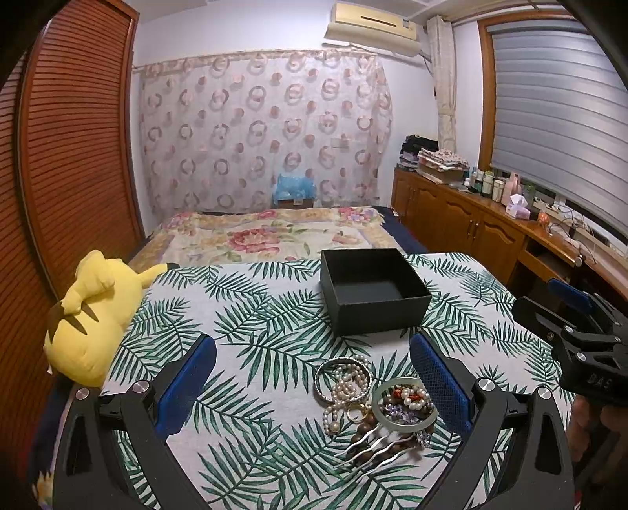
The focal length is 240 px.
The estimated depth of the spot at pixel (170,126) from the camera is 1.571 m.
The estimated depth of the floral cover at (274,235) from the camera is 1.241 m.
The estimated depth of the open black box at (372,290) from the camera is 0.382 m.
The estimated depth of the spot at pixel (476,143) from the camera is 1.483 m.
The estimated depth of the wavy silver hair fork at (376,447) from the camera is 0.172 m.
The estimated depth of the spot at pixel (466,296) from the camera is 0.369 m.
